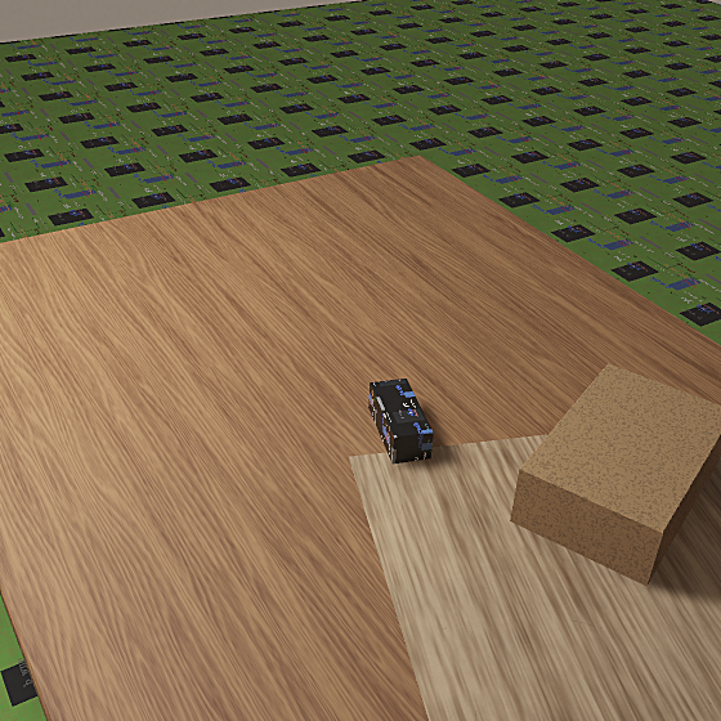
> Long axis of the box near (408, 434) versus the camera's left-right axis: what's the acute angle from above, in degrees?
~76°.
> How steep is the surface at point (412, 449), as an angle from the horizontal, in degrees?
~90°.
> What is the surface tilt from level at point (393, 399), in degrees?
~0°.
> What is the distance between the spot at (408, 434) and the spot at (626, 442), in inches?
~8.3 inches.
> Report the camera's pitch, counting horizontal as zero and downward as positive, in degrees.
~35°.
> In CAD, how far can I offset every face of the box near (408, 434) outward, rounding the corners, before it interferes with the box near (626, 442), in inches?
~4.2 inches.
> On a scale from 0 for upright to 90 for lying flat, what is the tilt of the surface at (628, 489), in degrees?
~90°.
